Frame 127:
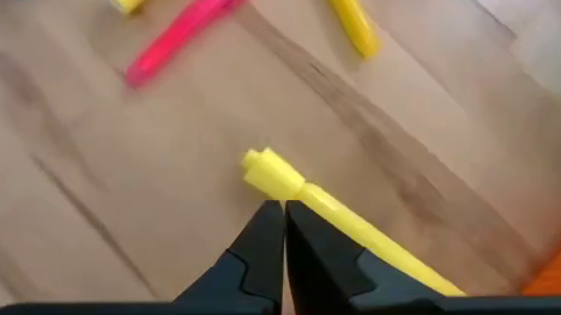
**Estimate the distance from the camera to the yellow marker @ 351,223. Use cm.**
The scene depth at the yellow marker @ 351,223 is 17.2 centimetres.

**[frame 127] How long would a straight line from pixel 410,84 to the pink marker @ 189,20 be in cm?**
In the real scene, pixel 410,84 and the pink marker @ 189,20 are separated by 11.7 centimetres, point to point.

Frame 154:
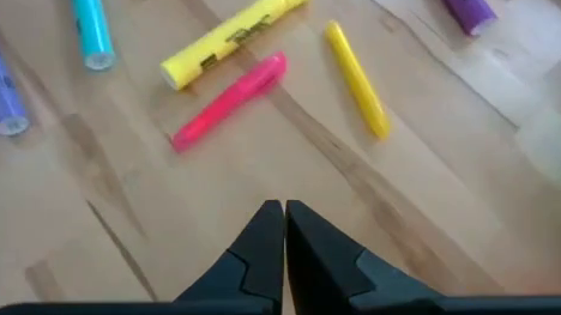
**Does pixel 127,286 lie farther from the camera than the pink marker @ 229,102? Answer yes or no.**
no

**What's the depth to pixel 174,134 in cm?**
The range from the camera to pixel 174,134 is 22.2 centimetres.

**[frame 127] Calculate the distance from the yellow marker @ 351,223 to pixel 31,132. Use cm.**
Pixel 31,132 lies at a distance from the yellow marker @ 351,223 of about 15.1 centimetres.

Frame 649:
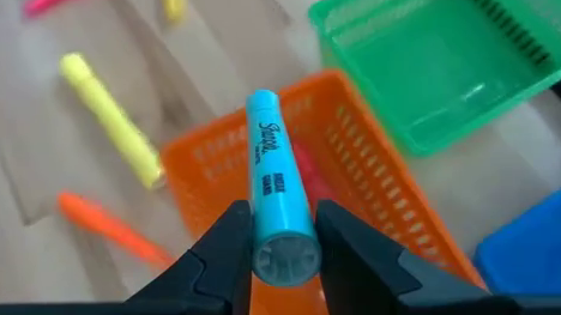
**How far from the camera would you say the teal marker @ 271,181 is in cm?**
The camera sees the teal marker @ 271,181 at a depth of 11.3 centimetres.

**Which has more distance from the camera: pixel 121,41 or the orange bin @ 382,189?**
Out of the orange bin @ 382,189 and pixel 121,41, the one further from the camera is pixel 121,41.

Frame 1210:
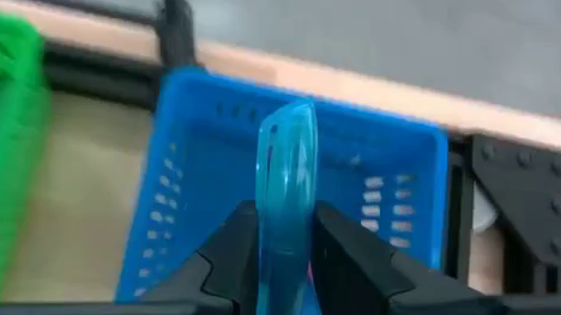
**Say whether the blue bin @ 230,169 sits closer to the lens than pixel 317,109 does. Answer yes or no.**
no

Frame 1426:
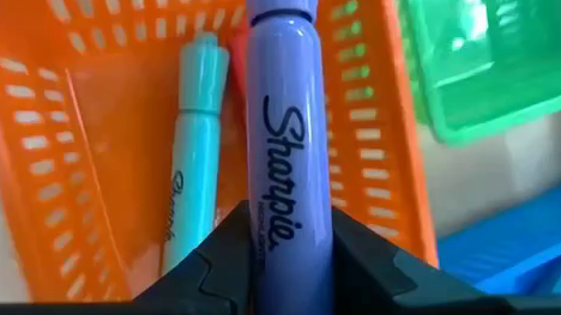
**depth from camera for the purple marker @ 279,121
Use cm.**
The purple marker @ 279,121 has a depth from the camera of 7.7 centimetres.

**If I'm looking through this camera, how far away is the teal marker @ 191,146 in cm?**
The teal marker @ 191,146 appears at a camera distance of 13.2 centimetres.

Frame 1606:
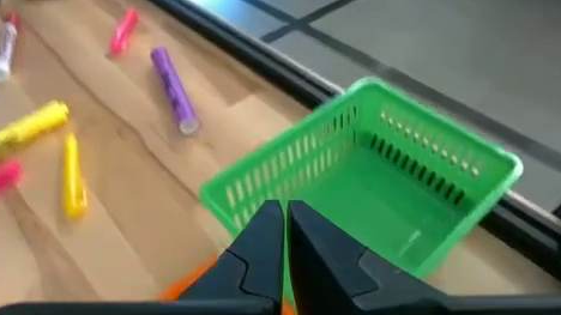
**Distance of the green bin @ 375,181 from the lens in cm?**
The green bin @ 375,181 sits 28.8 centimetres from the camera.

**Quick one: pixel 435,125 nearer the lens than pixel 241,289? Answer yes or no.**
no

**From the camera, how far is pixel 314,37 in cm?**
Pixel 314,37 sits 197.2 centimetres from the camera.

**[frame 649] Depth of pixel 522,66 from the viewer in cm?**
Looking through the camera, pixel 522,66 is about 28.5 centimetres away.

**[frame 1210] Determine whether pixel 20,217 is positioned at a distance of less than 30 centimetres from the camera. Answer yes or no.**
yes

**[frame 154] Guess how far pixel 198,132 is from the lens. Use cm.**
Along the camera's viewing axis, pixel 198,132 is 21.8 centimetres out.

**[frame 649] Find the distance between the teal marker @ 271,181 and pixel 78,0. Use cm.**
In the real scene, the teal marker @ 271,181 and pixel 78,0 are separated by 28.2 centimetres, point to point.

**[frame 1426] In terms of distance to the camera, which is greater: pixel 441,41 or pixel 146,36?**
Of pixel 441,41 and pixel 146,36, the one farther from the camera is pixel 441,41.

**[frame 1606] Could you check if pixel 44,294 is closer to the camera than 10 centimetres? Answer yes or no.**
no

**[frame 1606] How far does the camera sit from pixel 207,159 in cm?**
The picture puts pixel 207,159 at a depth of 30.6 centimetres.

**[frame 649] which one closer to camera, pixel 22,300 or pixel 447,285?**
Comparing how far pixel 22,300 and pixel 447,285 are from the camera, the nearer is pixel 447,285.

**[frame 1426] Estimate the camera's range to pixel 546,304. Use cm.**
Relative to the camera, pixel 546,304 sits at a depth of 3.8 centimetres.

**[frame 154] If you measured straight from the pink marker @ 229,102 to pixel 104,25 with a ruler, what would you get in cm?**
The straight-line distance between the pink marker @ 229,102 and pixel 104,25 is 9.1 centimetres.

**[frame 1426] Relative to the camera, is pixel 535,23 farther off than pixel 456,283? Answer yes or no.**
yes

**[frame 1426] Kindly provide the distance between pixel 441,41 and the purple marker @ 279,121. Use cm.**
Going straight from pixel 441,41 to the purple marker @ 279,121 covers 14.2 centimetres.

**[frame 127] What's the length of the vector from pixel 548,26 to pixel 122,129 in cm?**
The distance of pixel 548,26 from pixel 122,129 is about 23.9 centimetres.

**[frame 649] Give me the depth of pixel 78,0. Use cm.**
The camera is separated from pixel 78,0 by 30.2 centimetres.

